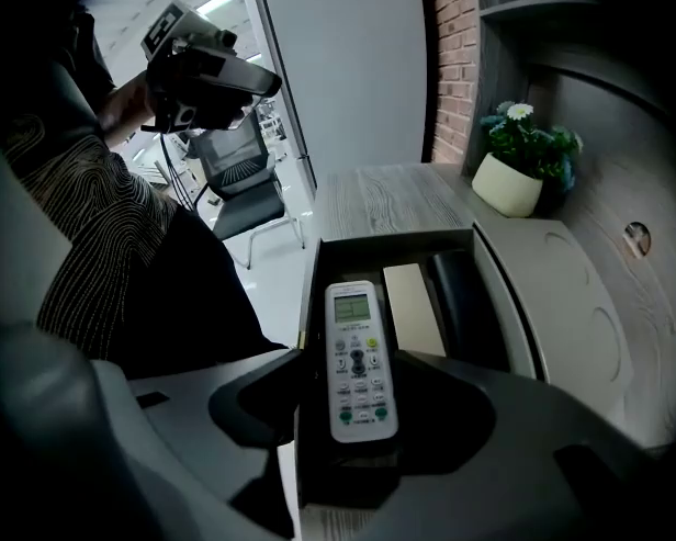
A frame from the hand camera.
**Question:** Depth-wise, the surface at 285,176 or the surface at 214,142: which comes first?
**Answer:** The surface at 214,142 is nearer.

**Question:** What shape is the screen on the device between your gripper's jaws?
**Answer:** Rectangular

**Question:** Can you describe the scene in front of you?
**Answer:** A white remote control with a small screen is between the dark gripper jaws, above an open drawer that also holds a pale box-like item and a dark object. A potted plant with a white flower sits to the right near a brick wall. On the left, a person in dark patterned clothing stands near a mesh-backed chair, with another gripper-like device in view.

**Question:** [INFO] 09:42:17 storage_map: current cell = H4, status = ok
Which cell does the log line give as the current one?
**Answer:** The log line gives the current cell as H4.

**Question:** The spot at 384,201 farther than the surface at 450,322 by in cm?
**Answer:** Roughly 14.4 cm.

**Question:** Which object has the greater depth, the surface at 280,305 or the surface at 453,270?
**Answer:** That's the surface at 280,305.

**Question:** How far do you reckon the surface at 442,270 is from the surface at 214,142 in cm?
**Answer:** Looks like 143.1 cm.

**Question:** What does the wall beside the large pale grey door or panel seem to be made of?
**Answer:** It seems to be made of reddish-brown bricks.

